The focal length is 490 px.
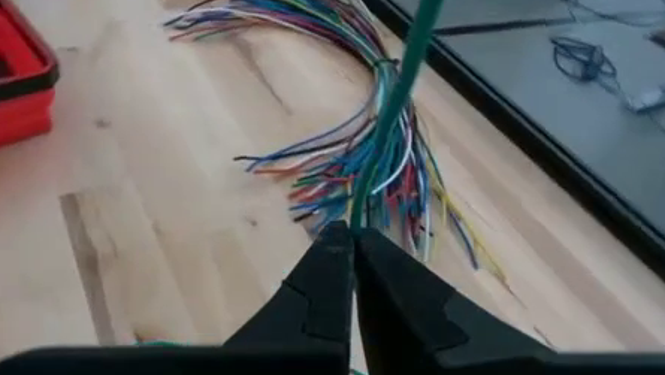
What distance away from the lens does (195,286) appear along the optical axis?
0.265 meters

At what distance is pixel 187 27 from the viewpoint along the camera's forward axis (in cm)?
43.4

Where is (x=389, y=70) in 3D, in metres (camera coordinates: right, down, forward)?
(0.050, -0.104, 0.429)

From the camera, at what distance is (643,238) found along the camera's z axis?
14.48 inches

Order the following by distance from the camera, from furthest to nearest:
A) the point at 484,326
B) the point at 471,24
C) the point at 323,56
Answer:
the point at 471,24 → the point at 323,56 → the point at 484,326

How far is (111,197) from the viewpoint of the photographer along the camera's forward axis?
0.290 m

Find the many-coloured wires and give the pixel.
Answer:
(387,75)

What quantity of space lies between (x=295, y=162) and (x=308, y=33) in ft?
0.618

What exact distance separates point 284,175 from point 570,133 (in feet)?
6.162

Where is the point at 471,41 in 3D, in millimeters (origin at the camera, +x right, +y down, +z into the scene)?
(656, -697, 2292)

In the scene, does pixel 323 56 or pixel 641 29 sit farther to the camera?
pixel 641 29

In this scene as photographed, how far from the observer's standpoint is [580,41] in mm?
2583

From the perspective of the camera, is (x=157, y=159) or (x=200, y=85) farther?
(x=200, y=85)

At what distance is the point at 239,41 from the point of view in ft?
1.444

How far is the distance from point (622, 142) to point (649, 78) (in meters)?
0.760

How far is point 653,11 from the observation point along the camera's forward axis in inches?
122.43

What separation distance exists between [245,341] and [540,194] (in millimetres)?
381

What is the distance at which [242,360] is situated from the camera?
0.035m
